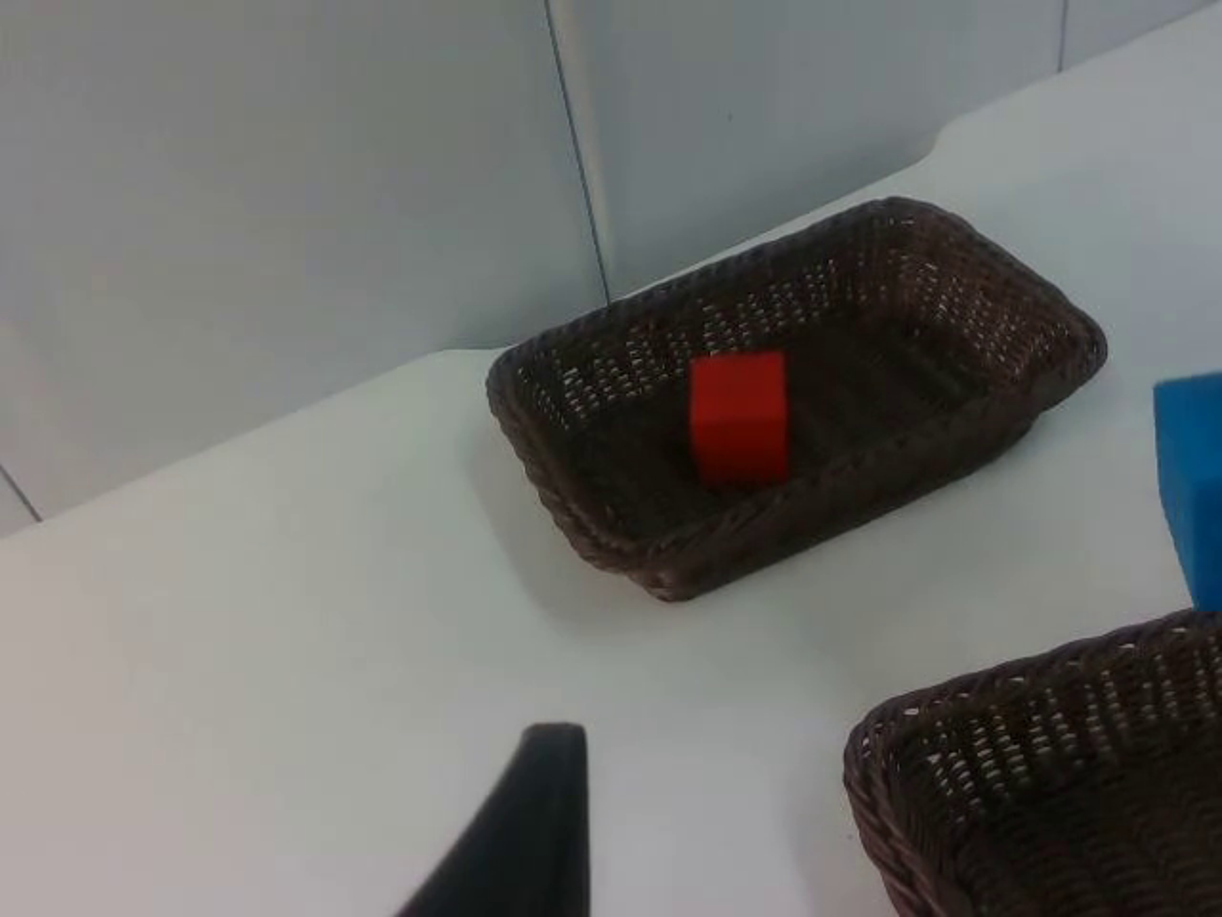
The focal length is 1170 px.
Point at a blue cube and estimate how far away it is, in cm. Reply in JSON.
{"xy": [1192, 480], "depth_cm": 33.0}
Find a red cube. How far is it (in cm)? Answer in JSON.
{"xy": [737, 413], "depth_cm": 59.8}
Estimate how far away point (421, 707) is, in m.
0.586
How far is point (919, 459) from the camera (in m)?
0.574
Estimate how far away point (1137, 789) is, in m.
0.486
